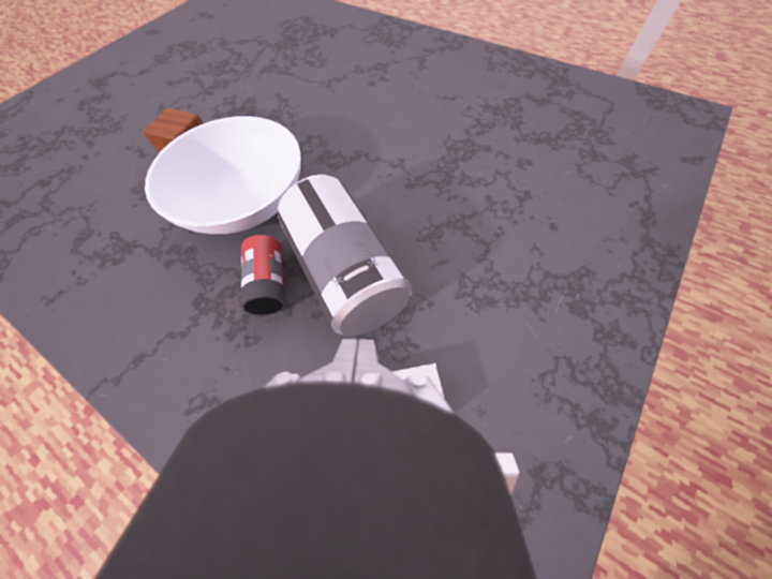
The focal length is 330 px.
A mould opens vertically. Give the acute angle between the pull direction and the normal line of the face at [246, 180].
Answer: 1°
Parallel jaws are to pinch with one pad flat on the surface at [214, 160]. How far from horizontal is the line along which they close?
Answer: 46°
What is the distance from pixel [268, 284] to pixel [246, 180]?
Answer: 15.7cm
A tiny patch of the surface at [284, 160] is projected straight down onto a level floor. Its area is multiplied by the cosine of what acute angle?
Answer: 49°
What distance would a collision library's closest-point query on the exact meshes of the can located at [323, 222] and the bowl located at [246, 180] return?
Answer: 1.1cm
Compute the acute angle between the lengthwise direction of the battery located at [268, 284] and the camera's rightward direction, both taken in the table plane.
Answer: 78°
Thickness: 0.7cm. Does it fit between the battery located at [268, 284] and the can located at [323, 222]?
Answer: Yes
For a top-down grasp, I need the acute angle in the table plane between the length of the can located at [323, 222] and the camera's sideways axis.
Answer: 61°
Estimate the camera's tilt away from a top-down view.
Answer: 28°
